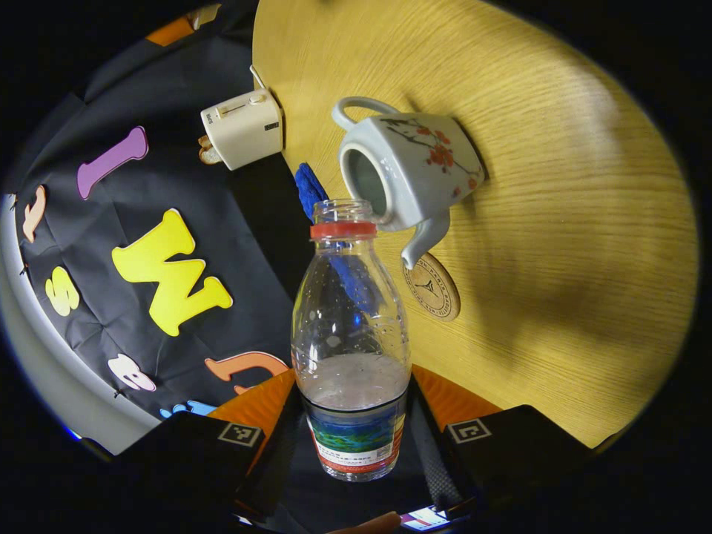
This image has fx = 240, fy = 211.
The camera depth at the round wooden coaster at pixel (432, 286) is 20.4 cm.
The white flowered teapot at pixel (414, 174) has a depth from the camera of 7.0 cm.
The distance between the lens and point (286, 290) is 58.9 cm.
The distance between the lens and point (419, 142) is 7.0 cm.
